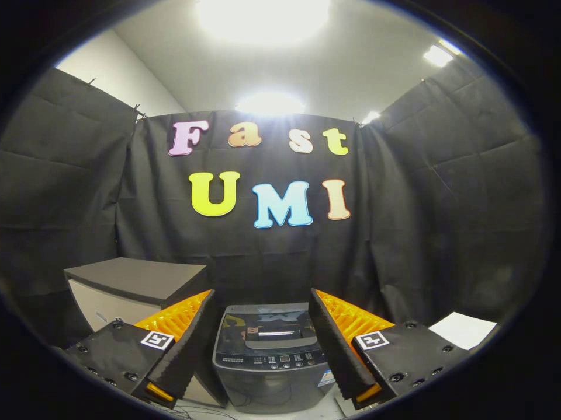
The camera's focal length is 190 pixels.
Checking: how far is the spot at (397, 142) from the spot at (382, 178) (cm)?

About 32 cm

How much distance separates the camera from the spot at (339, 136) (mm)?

About 1344 mm

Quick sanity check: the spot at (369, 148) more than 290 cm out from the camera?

No

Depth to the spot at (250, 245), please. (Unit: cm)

About 112 cm

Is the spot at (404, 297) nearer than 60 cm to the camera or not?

No

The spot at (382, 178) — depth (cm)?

About 116 cm

